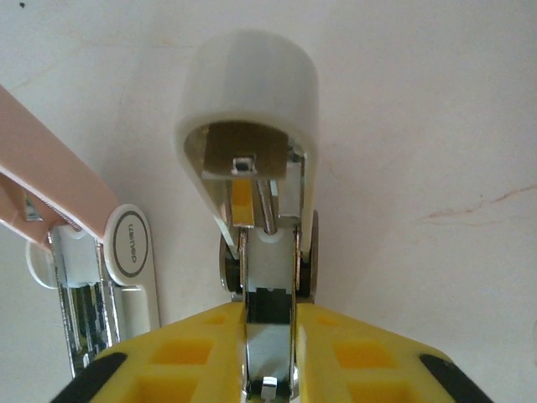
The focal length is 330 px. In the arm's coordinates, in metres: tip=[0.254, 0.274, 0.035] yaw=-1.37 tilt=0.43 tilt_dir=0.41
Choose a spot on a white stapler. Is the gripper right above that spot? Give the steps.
White stapler: pixel (247, 93)
Where the gripper would land: (271, 319)
Error right in the picture: about 0.001 m
Error up in the picture: about 0.051 m
Picture right, in the arm's axes = (cos(yaw), sin(yaw)) = (cos(-1.37), sin(-1.37)) = (0.199, -0.980)
Picture up, in the arm's axes = (-sin(yaw), cos(yaw)) = (0.980, 0.199)
Move = error right * picture right + error up * picture up = 0.001 * (0.199, -0.980) + 0.051 * (0.980, 0.199) = (0.050, 0.009) m
Goal = tip + move = (0.254, 0.274) + (0.050, 0.009) = (0.304, 0.283) m
Length of the move = sqrt(0.050^2 + 0.009^2) = 0.051 m
Lined up (within 0.02 m)? 0.051 >= 0.02, so no
